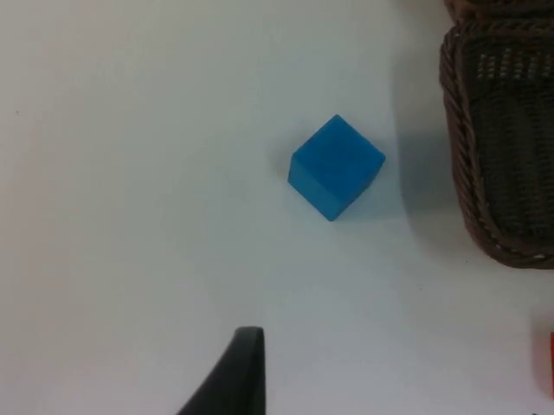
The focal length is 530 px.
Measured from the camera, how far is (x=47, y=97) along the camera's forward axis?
434mm

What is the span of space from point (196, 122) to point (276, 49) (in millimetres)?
98

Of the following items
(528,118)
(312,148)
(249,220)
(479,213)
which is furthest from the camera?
(528,118)

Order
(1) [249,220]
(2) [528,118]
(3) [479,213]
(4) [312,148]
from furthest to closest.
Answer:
1. (2) [528,118]
2. (1) [249,220]
3. (4) [312,148]
4. (3) [479,213]

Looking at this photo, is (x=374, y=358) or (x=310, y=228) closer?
(x=374, y=358)

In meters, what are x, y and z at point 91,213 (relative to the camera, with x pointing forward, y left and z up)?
(0.405, 0.143, 0.003)

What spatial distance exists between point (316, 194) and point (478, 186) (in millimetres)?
112

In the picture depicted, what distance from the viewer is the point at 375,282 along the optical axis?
0.401m

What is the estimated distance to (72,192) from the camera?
1.343 ft

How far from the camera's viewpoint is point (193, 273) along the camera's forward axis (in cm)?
39.5

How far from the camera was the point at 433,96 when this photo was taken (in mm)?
456

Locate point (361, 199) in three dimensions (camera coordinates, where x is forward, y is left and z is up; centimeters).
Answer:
(42.2, -6.5, 1.5)

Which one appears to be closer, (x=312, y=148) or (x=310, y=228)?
(x=312, y=148)

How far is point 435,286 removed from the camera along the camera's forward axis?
40.2 centimetres

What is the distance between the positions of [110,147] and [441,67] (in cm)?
26.1

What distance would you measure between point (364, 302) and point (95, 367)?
0.644 ft

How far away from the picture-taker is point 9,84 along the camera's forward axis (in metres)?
0.436

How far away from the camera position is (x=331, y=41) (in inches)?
18.45

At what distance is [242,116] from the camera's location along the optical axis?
440 millimetres

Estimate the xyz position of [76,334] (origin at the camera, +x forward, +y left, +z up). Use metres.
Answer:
(0.376, 0.143, -0.082)

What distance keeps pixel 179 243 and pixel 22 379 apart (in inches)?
5.48

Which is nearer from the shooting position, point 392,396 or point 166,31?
point 392,396

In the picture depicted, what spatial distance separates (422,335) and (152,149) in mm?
252
